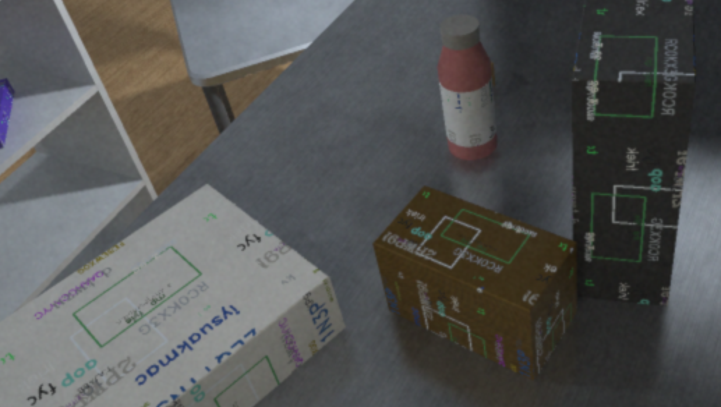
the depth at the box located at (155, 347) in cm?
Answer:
Somewhere near 51 centimeters.
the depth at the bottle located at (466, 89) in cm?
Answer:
Somewhere near 61 centimeters.
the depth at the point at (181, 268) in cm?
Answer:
Somewhere near 55 centimeters.
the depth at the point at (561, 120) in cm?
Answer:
Somewhere near 68 centimeters.
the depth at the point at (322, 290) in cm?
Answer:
Somewhere near 52 centimeters.
